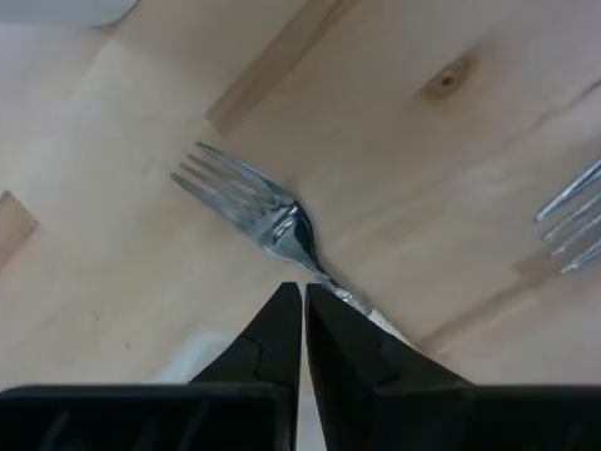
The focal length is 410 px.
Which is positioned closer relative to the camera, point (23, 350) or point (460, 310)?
point (460, 310)

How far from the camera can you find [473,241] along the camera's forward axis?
0.460 ft

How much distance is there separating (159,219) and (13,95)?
0.079 metres

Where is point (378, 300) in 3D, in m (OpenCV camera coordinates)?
(0.028, 0.028, 0.153)

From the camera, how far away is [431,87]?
0.422 ft

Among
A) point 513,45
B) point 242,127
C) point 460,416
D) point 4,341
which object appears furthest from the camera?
point 4,341

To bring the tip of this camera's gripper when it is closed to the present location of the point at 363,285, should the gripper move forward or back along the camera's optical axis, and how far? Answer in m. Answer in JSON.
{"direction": "forward", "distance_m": 0.042}

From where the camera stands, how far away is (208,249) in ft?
0.524

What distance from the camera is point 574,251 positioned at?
0.136 meters

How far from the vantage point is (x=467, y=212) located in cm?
13.8

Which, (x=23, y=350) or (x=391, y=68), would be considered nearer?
(x=391, y=68)

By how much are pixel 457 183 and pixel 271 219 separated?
65 millimetres

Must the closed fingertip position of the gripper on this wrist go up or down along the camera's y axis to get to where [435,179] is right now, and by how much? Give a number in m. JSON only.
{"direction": "up", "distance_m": 0.035}

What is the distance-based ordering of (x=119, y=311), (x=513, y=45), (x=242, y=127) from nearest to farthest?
1. (x=513, y=45)
2. (x=242, y=127)
3. (x=119, y=311)

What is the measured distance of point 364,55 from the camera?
12.9 cm

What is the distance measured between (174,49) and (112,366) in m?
0.147

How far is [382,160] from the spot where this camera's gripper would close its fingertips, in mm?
57

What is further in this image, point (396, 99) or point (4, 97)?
point (4, 97)

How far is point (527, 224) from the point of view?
136mm

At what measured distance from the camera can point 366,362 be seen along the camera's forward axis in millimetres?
65

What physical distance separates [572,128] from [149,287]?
162 millimetres

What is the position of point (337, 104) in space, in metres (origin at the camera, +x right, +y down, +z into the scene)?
(0.012, -0.040, 0.135)

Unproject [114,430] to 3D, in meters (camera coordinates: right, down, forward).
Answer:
(-0.016, 0.018, 0.034)

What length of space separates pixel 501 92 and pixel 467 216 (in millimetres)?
39

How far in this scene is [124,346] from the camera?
0.601 feet

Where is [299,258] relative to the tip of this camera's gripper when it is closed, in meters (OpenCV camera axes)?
(-0.001, -0.008, 0.044)
